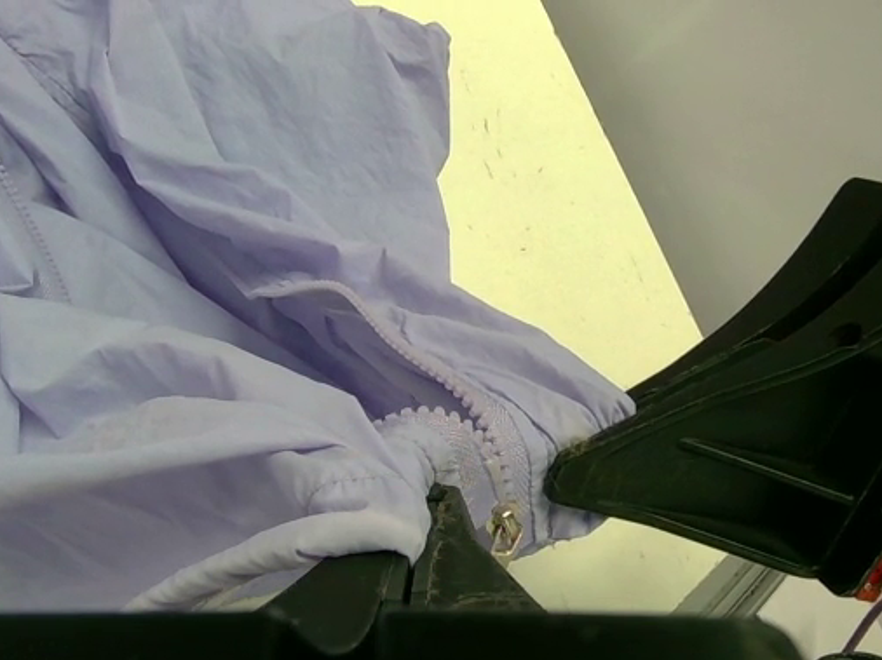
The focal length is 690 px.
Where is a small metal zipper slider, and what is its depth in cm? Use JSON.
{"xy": [504, 525], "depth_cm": 17.1}
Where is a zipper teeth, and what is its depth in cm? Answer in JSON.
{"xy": [54, 289], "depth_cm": 28.4}
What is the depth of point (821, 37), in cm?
56.9
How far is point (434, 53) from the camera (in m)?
0.43
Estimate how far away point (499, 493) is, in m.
0.17
